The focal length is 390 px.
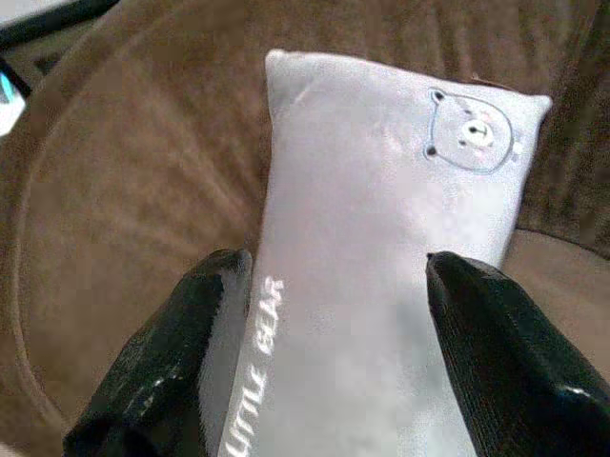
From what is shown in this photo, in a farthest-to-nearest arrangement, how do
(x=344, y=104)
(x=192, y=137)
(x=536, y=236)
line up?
(x=536, y=236) → (x=192, y=137) → (x=344, y=104)

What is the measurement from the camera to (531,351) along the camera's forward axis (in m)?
0.06

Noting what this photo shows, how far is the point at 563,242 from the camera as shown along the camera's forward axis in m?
0.50

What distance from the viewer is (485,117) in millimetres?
312

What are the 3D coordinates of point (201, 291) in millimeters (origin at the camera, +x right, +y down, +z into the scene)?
(-20, 12, 74)

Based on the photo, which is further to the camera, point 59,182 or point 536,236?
point 536,236

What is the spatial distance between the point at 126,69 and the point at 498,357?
42.9 centimetres

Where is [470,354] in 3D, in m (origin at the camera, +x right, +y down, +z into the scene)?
(0.032, 0.025, 0.077)

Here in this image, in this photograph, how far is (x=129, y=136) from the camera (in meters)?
0.38

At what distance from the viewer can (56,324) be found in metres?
0.34

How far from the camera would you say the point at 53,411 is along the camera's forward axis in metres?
0.34

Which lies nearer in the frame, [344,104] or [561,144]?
[344,104]

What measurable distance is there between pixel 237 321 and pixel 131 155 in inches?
13.58

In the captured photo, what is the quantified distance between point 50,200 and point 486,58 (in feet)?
1.46

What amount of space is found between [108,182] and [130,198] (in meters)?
0.03

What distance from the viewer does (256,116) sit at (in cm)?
41.2

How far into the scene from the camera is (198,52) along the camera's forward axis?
0.39m

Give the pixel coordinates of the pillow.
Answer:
[381, 248]
